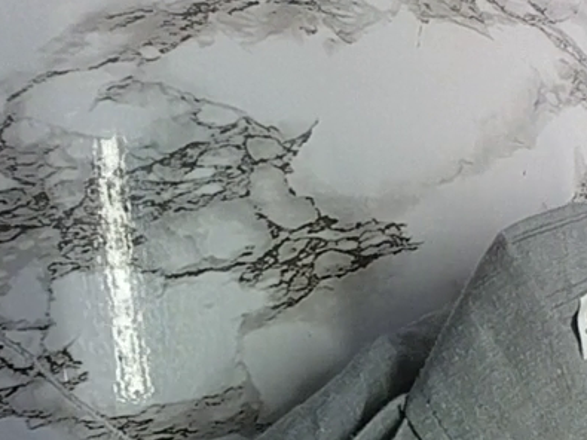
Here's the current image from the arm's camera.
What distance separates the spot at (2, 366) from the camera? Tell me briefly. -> About 11.7 centimetres from the camera.
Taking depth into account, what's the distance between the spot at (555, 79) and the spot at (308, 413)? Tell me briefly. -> Somewhere around 22.8 centimetres.
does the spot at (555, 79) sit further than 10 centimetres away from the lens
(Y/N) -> Y
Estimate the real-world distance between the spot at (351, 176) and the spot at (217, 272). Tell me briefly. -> It's about 5.9 centimetres.
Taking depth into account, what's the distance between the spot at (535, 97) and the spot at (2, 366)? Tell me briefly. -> approx 25.6 centimetres
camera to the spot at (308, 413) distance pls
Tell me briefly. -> 12.0 centimetres.
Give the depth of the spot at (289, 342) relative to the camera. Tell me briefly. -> About 15.4 centimetres.
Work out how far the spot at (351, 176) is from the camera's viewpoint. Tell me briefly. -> That's 17.4 centimetres.
